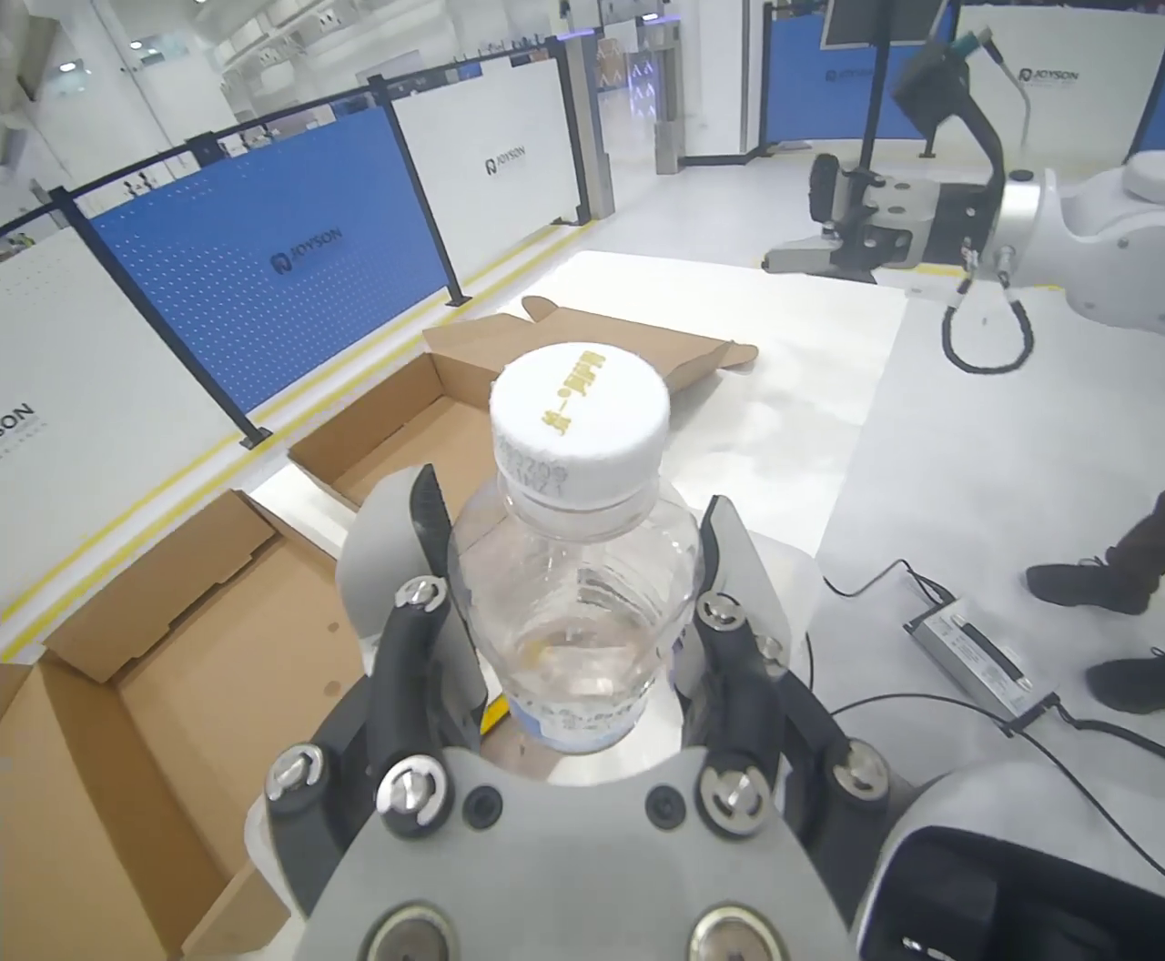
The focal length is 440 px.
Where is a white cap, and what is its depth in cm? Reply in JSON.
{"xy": [580, 415], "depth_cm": 7.6}
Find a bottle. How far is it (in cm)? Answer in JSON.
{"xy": [576, 569], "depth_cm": 9.2}
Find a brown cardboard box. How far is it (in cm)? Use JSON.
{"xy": [139, 742], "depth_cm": 33.3}
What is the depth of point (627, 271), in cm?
78.7
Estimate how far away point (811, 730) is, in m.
0.077
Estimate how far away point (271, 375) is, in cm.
216.4
